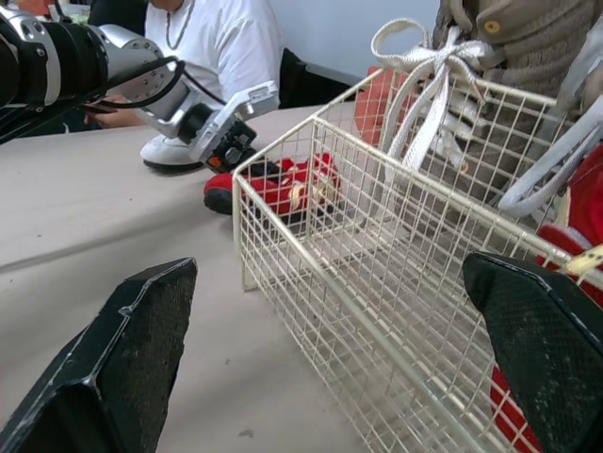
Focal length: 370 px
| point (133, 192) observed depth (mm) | 435 |
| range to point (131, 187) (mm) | 446 |
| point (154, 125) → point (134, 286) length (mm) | 353 |
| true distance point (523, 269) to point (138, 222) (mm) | 379 |
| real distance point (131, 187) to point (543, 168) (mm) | 423 |
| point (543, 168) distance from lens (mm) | 172 |
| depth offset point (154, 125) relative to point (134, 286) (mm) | 310 |
